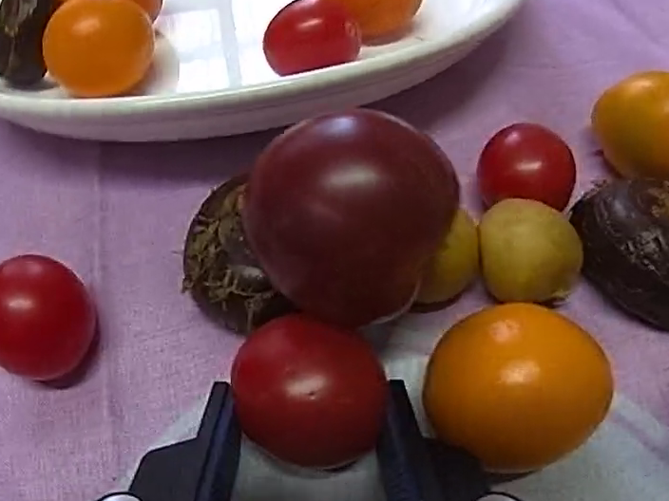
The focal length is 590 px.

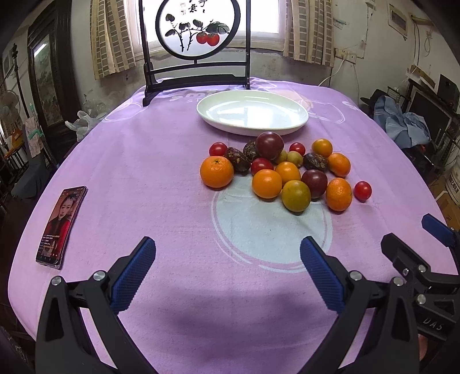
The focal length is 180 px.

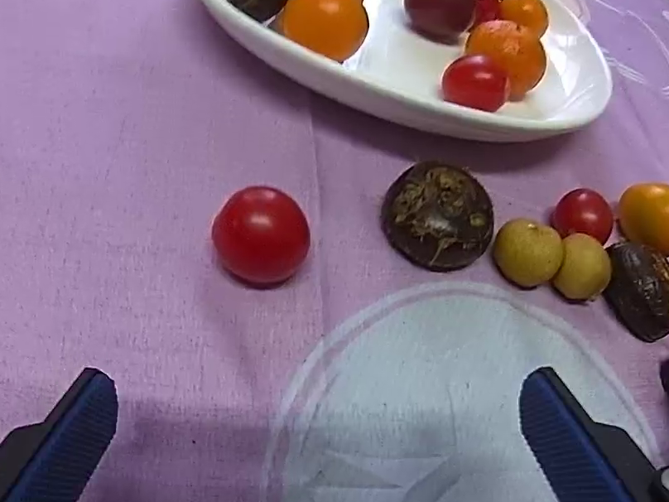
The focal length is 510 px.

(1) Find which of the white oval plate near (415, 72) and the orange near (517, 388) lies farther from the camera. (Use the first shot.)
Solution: The white oval plate.
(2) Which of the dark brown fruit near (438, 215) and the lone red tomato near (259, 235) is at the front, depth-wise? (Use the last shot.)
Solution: The lone red tomato.
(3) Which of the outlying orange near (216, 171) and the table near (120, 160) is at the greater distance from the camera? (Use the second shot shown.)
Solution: The table.
